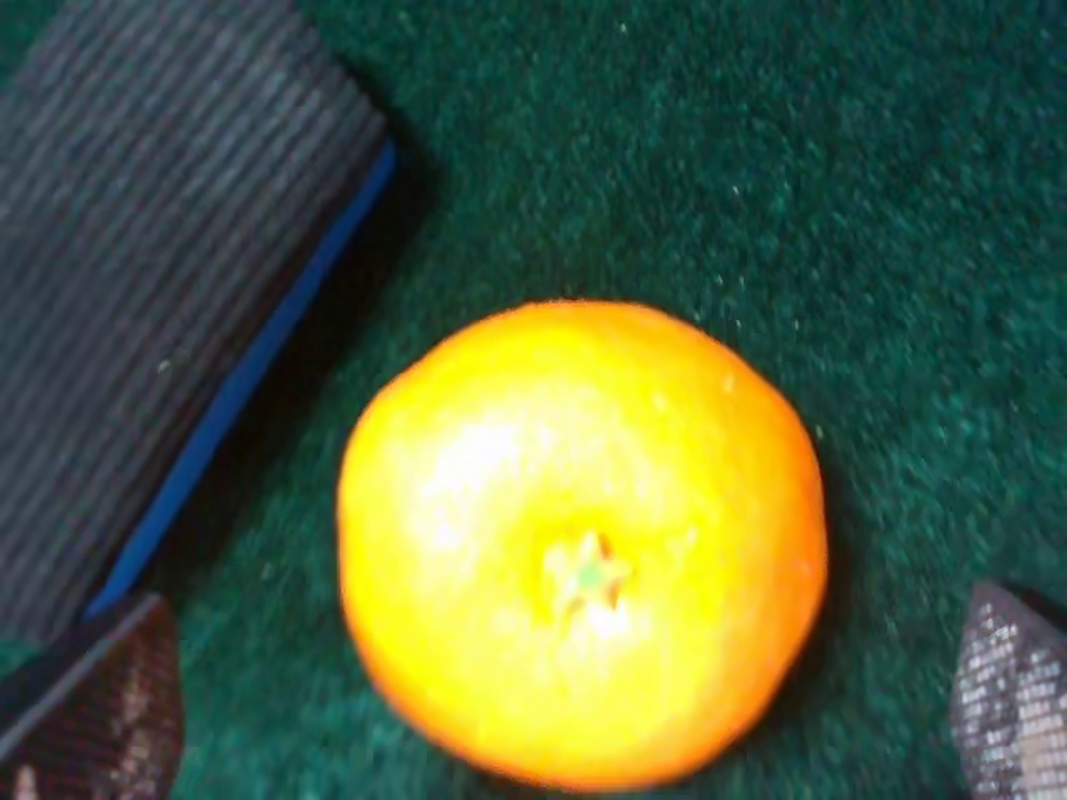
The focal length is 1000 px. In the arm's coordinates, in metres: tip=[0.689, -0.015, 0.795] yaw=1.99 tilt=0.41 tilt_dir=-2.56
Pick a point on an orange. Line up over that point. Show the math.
Orange: pixel (582, 540)
Spot straight below the gripper: (571, 641)
Gap right in the picture: about 0.002 m
Gap up in the picture: about 0.014 m
Picture right, in the arm's axes = (cos(yaw), sin(yaw)) = (cos(1.99), sin(1.99)) = (-0.407, 0.913)
Picture up, in the arm's axes = (-sin(yaw), cos(yaw)) = (-0.913, -0.407)
Move = gap right * picture right + gap up * picture up = 0.002 * (-0.407, 0.913) + 0.014 * (-0.913, -0.407) = (-0.014, -0.004) m
New position = tip + move = (0.689, -0.015) + (-0.014, -0.004) = (0.675, -0.019) m
Distance to move = sqrt((-0.014)^2 + (-0.004)^2) = 0.015 m
Lined up before the move (within 0.02 m)? 0.015 < 0.02, so yes
